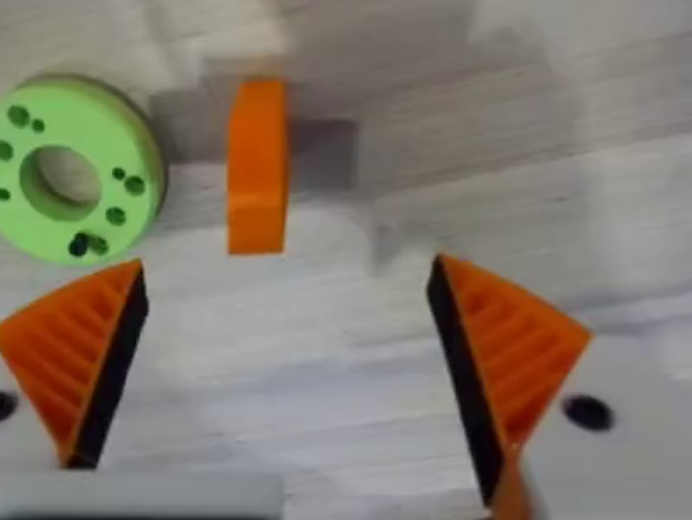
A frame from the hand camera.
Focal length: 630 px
The green disc: less than 50 cm from camera? Write 1 for yes and 0 for no.
1
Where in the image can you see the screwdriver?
Can't see any screwdriver.
